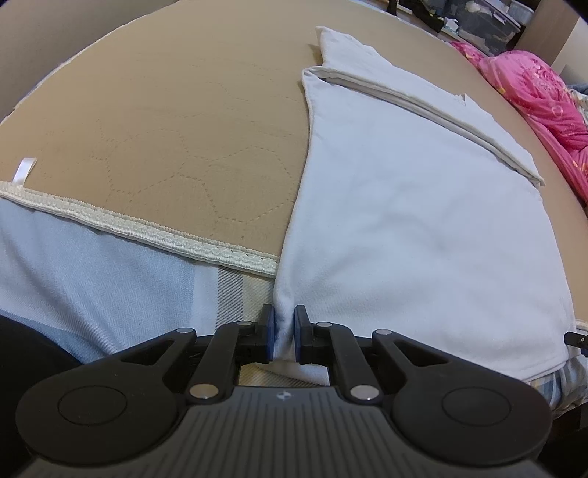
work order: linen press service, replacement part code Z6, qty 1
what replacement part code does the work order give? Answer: part code Z6
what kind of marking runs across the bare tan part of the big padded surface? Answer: faint stitched wavy lines
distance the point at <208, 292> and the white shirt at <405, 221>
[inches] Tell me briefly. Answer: Approximately 5.9 inches.
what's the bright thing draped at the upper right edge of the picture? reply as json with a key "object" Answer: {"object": "pink crumpled cloth"}
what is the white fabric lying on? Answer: it's lying on a broad tan padded surface that looks like a bed or mattress.
